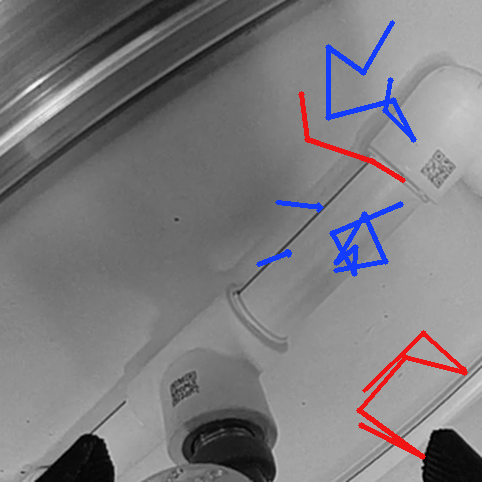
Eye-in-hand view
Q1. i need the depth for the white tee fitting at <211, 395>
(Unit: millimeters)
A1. 155

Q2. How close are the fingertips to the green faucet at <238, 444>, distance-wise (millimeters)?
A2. 55

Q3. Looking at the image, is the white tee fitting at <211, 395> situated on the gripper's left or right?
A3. left

